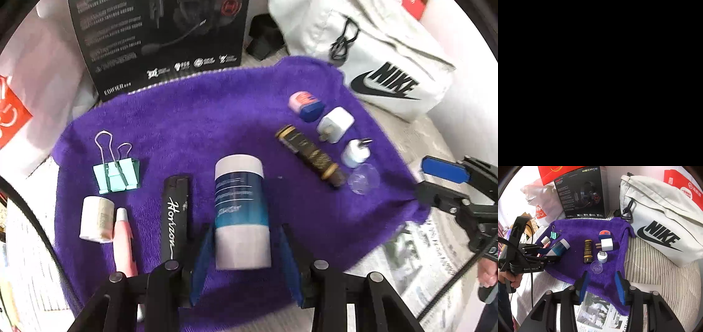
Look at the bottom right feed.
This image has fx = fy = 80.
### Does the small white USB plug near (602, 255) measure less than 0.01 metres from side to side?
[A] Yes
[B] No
B

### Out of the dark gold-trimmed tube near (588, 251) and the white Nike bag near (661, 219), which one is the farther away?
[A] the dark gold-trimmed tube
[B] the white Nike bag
A

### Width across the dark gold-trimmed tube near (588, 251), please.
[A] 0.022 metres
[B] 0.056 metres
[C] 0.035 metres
A

